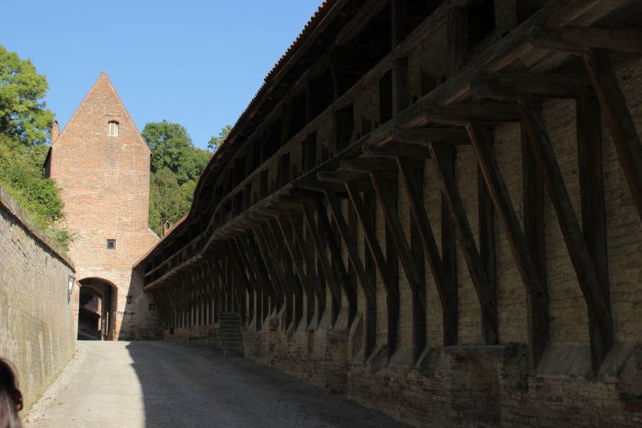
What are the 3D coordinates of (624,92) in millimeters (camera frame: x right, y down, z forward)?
(2840, -1140, 7113)

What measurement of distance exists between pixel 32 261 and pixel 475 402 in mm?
7468

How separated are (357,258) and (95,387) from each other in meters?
6.14

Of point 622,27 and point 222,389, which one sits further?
point 222,389

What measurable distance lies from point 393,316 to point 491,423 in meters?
3.05

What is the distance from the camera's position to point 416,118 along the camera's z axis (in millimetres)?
8609

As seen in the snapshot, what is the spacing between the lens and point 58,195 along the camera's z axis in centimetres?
3206

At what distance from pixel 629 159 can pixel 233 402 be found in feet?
28.1

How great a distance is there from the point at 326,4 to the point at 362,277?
4.34 m

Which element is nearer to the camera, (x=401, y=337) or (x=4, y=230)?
(x=4, y=230)

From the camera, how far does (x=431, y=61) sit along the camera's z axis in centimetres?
934

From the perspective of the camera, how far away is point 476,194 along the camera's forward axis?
9.77m

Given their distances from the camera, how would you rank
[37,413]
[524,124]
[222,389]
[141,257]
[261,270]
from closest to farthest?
[524,124], [37,413], [222,389], [261,270], [141,257]

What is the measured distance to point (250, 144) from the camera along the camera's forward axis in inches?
683

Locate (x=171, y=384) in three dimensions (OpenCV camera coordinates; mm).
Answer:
(-2992, 3399, 15164)

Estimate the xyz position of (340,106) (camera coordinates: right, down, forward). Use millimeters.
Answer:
(307, -1654, 11672)

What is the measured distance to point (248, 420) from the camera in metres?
11.2

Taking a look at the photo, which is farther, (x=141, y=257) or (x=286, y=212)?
(x=141, y=257)

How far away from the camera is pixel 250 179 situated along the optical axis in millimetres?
17125

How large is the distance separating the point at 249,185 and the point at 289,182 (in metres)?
3.14

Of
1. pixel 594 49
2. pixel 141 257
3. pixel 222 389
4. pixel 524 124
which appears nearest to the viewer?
pixel 594 49

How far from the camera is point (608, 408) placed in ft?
22.6

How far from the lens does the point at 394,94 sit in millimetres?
9500
